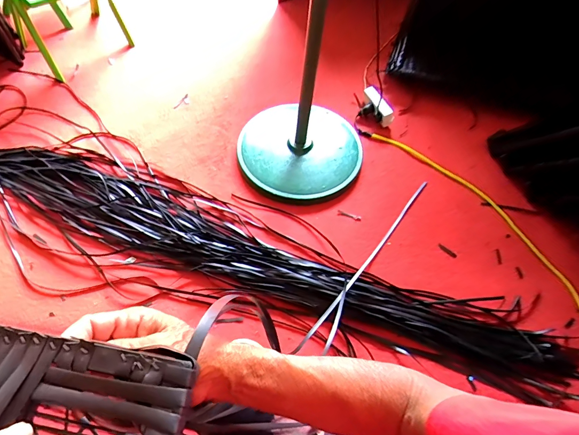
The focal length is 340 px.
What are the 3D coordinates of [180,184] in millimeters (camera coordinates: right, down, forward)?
(-342, -98, 1052)

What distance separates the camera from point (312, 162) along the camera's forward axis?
1088 mm

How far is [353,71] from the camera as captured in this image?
1229mm

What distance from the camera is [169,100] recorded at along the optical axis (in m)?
1.248

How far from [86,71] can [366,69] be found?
1.037 meters

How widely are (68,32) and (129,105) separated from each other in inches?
21.80

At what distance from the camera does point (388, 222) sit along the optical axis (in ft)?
3.244

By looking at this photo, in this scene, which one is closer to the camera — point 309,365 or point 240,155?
point 309,365

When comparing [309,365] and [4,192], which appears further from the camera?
[4,192]

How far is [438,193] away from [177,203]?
2.429 ft

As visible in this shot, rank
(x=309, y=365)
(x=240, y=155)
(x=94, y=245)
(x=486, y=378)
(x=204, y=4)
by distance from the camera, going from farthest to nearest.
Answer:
(x=204, y=4), (x=240, y=155), (x=94, y=245), (x=486, y=378), (x=309, y=365)

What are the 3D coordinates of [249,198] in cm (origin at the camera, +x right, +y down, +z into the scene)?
(-12.3, -5.4, 103.7)

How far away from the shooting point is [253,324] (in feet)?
2.758

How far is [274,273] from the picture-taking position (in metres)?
0.896

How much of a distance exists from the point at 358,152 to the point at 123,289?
78.2 cm

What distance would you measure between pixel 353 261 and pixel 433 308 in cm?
22.7

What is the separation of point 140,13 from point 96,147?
2.461 feet

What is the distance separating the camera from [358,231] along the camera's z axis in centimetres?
99.3

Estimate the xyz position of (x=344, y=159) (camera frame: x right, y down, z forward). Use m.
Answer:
(0.159, -0.169, 1.090)

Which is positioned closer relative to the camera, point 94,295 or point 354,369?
point 354,369

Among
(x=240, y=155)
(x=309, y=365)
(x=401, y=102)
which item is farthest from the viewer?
(x=401, y=102)

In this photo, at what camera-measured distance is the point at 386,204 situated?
0.998m

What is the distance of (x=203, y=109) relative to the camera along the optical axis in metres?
1.237
